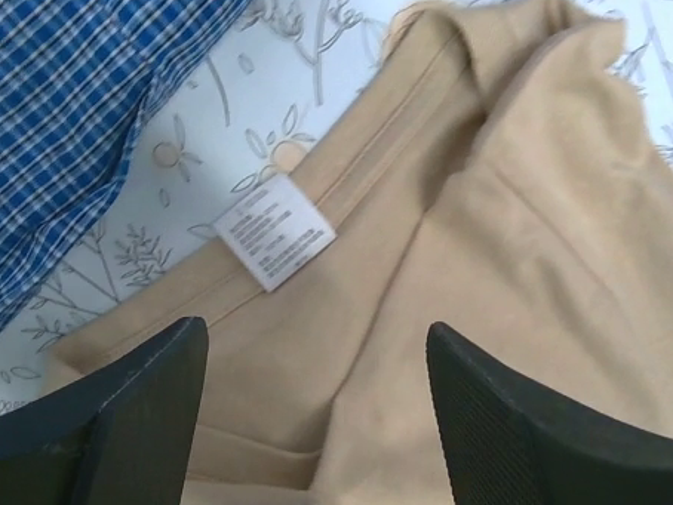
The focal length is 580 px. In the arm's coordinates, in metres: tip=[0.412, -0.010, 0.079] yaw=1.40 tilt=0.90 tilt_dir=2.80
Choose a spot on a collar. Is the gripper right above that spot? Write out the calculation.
Collar: at (426, 89)
Spot straight below the gripper: (281, 316)
Gap right in the image ~ 0.051 m
Gap up in the image ~ 0.081 m
Image right, in the arm's axes = (cos(yaw), sin(yaw)) = (cos(1.40), sin(1.40)) = (0.170, 0.985)
Image up, in the arm's axes = (-sin(yaw), cos(yaw)) = (-0.985, 0.170)
Move = gap right * image right + gap up * image up = 0.051 * (0.170, 0.985) + 0.081 * (-0.985, 0.170) = (-0.071, 0.064) m
Target = tip + move = (0.412, -0.010) + (-0.071, 0.064) = (0.341, 0.054) m
Length of the move = sqrt((-0.071)**2 + 0.064**2) = 0.096 m
Lined up (within 0.02 m)? 0.096 >= 0.02, so no
